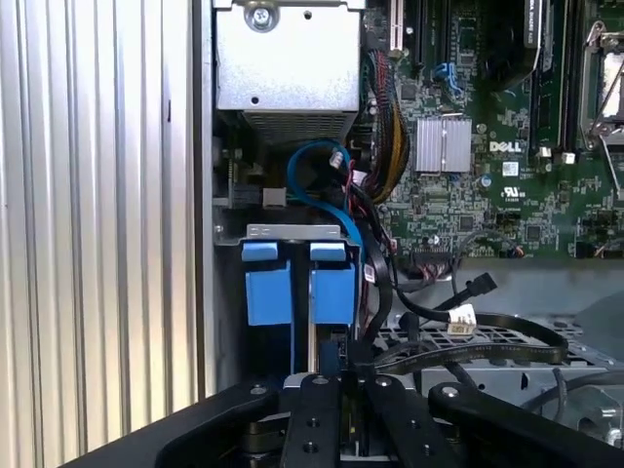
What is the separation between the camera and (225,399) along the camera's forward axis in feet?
0.345

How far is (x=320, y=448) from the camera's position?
0.080 metres

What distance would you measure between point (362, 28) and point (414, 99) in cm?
15.3

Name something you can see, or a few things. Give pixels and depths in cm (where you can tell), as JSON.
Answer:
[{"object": "disk", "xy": [269, 297], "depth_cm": 18.3}, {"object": "blue cable", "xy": [292, 174]}]

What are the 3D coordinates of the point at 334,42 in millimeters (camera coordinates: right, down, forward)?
(10, -85, 166)

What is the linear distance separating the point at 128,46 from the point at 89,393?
0.306 metres

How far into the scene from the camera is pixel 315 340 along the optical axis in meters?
0.193

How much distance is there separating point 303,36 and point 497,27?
180 millimetres

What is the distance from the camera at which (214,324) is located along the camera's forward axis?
17.6 centimetres

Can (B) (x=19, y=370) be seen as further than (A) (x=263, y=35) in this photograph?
Yes

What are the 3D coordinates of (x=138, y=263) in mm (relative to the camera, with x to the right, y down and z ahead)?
(-152, 22, 335)

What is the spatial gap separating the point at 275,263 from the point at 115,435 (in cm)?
28.3

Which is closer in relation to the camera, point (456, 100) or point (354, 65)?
point (354, 65)

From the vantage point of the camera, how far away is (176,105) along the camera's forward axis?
0.328 m

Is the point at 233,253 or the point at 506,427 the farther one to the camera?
the point at 233,253

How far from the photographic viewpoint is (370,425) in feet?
0.363

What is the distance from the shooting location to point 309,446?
8.3 centimetres

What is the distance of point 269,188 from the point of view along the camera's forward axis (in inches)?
9.08
